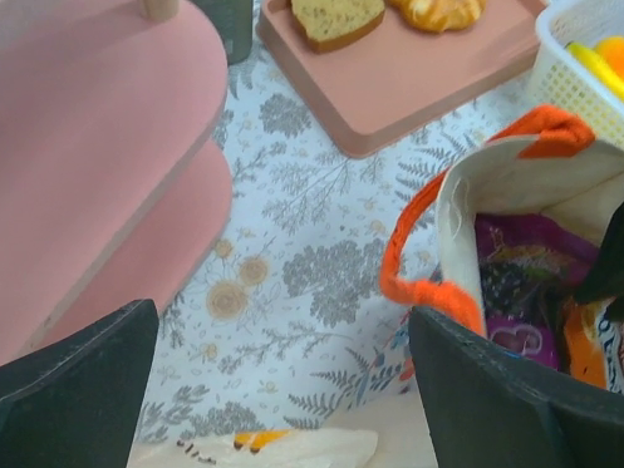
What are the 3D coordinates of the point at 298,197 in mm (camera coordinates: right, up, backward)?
(-15, 39, -537)

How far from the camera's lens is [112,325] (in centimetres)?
11.6

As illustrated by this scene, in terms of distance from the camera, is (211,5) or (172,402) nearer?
(172,402)

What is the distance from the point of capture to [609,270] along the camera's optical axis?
32.2cm

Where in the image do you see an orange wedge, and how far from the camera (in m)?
(623, 59), 0.604 m

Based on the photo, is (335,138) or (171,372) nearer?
(171,372)

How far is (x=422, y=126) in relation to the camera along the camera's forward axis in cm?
59.4

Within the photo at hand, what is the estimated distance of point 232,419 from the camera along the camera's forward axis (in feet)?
1.42

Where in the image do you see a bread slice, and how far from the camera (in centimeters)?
[334, 9], 59.8 centimeters

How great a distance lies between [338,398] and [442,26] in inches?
18.07

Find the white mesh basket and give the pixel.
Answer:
[597, 38]

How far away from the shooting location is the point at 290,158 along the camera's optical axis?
1.822ft

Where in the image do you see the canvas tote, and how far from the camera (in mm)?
[521, 183], 361 mm

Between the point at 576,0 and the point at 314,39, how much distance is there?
290mm

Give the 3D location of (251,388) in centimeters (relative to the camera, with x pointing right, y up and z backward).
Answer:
(-5.6, -14.3, -44.9)

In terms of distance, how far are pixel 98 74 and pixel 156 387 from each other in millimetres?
271

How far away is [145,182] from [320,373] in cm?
25.4

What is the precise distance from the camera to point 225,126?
56.3 centimetres

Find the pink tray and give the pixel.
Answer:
(422, 88)

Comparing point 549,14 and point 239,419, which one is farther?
point 549,14

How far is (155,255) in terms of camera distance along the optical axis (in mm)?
461

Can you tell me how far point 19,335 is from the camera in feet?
0.85
